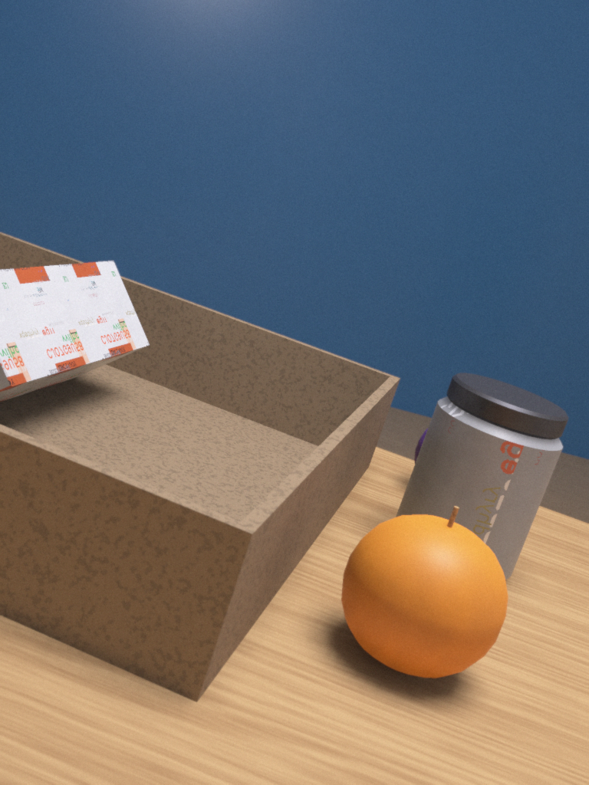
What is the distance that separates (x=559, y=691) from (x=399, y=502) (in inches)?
9.07

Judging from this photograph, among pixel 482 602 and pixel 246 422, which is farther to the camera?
pixel 246 422

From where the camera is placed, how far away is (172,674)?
0.390m

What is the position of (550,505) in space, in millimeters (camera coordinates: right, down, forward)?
(864, 382, 3320)

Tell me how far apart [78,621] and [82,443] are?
0.232 m

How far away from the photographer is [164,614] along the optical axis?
1.269 ft

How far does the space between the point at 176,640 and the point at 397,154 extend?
11.404 feet

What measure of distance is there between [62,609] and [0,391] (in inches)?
7.11

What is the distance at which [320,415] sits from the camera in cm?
76.8

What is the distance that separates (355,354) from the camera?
3895 mm

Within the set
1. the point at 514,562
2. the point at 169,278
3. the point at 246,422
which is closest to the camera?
the point at 514,562

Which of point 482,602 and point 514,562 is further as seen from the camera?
point 514,562

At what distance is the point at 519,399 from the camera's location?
60.1 cm

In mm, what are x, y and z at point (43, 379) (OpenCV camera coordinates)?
(-153, -8, 599)

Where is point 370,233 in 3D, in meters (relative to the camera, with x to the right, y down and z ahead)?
(0.292, -0.609, 3.762)

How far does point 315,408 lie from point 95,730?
438mm

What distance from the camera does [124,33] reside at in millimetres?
3406

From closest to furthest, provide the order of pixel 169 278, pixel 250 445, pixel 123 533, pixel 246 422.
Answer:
pixel 123 533 → pixel 250 445 → pixel 246 422 → pixel 169 278

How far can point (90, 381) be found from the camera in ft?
2.450

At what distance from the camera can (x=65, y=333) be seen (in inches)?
24.17

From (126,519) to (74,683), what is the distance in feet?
0.213

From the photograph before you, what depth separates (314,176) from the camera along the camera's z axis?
3662 millimetres
